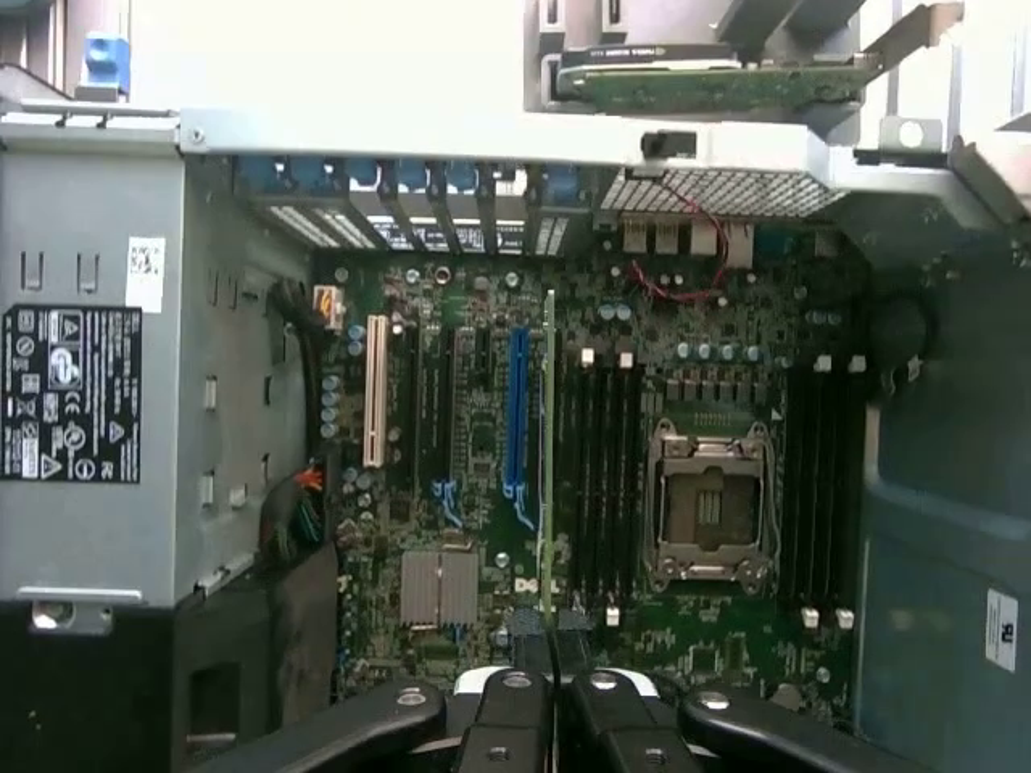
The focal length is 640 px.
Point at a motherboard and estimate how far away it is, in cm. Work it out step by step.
Location: (600, 443)
Edge pixels: (332, 454), (856, 475)
Apparent size = √((856 − 332)² + (475 − 454)²) = 524 px
Actual size ≈ 30.9 cm
Depth = focal length × actual size / apparent size = 640 × 30.9 / 524 = 37.7 cm
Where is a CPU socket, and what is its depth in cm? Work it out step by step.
Location: (706, 482)
Edge pixels: (707, 579), (711, 439)
Apparent size = √((711 − 707)² + (579 − 439)²) = 140 px
Actual size ≈ 8.3 cm
Depth = focal length × actual size / apparent size = 640 × 8.3 / 140 = 37.9 cm
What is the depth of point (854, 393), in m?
0.37
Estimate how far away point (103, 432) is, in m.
0.23
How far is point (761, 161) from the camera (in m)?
0.22
